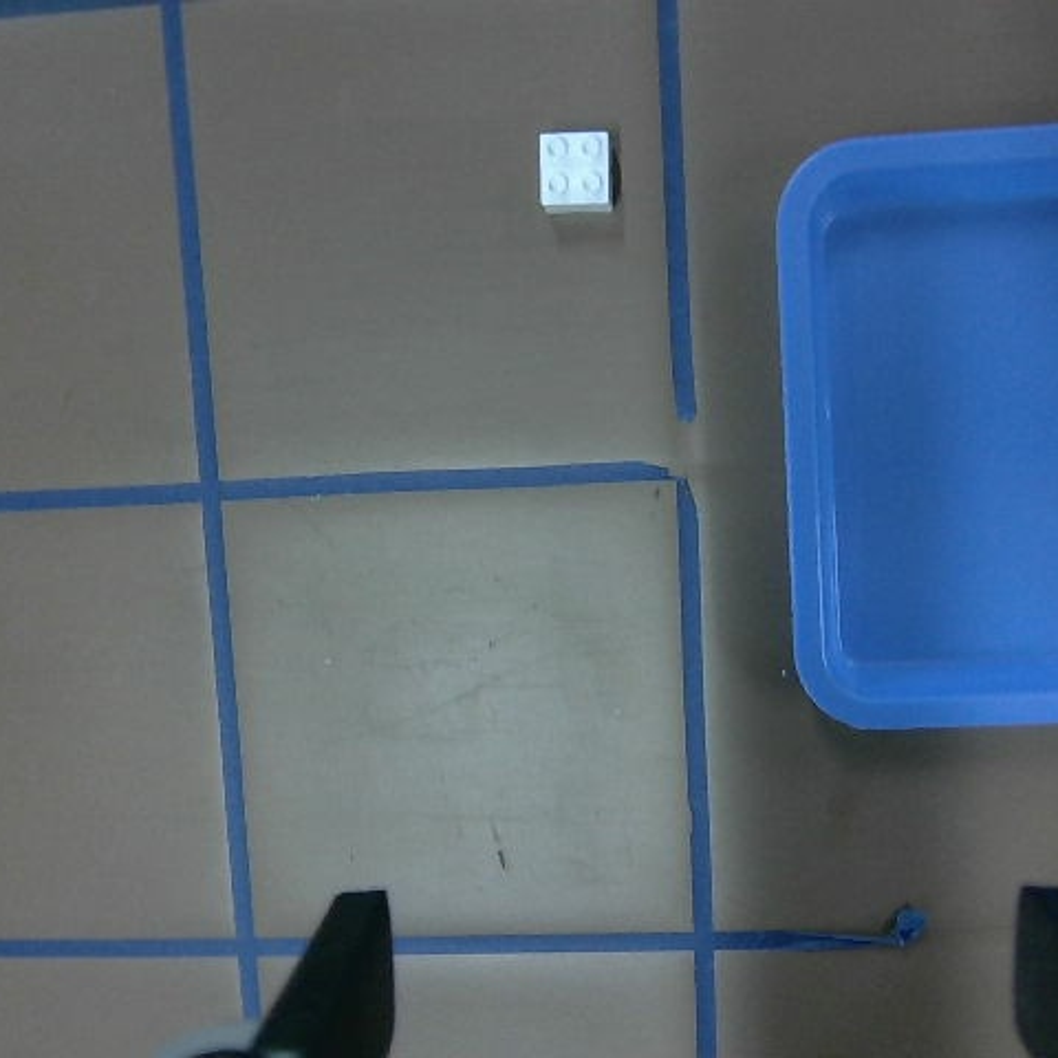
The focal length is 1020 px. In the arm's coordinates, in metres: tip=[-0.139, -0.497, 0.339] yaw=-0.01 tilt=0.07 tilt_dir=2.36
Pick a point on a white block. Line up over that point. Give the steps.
White block: pixel (576, 177)
Where the gripper would land: (695, 602)
Error right in the picture ≈ -0.053 m
Error up in the picture ≈ 0.205 m
Picture right, in the arm's axes = (cos(yaw), sin(yaw)) = (cos(-0.01), sin(-0.01)) = (1.000, -0.010)
Picture up, in the arm's axes = (-sin(yaw), cos(yaw)) = (0.010, 1.000)
Move = error right × picture right + error up × picture up = -0.053 × (1.000, -0.010) + 0.205 × (0.010, 1.000) = (-0.051, 0.206) m
New position = tip + move = (-0.139, -0.497) + (-0.051, 0.206) = (-0.190, -0.291) m
Distance to move = √((-0.051)² + 0.206²) = 0.212 m
Lined up before moving (within 0.02 m)? 0.212 ≥ 0.02, so no
